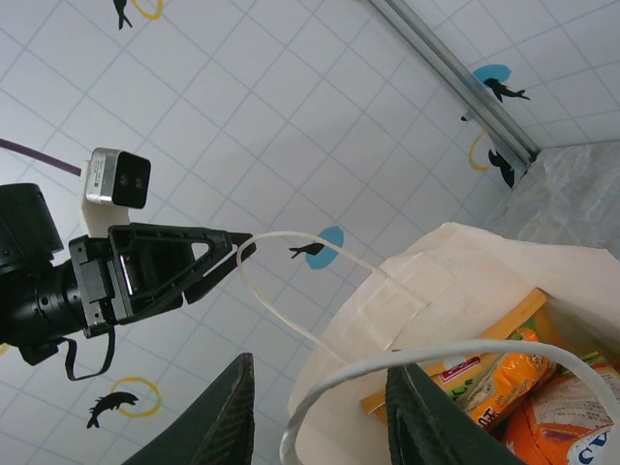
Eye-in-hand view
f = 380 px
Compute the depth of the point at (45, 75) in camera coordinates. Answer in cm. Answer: 52.5
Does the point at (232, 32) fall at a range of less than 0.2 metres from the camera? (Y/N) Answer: N.
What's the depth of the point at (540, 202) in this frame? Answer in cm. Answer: 58.4
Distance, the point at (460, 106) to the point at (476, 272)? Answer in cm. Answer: 51.0
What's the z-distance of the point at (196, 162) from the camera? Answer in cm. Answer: 59.0
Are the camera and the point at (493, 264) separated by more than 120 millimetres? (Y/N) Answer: Y.
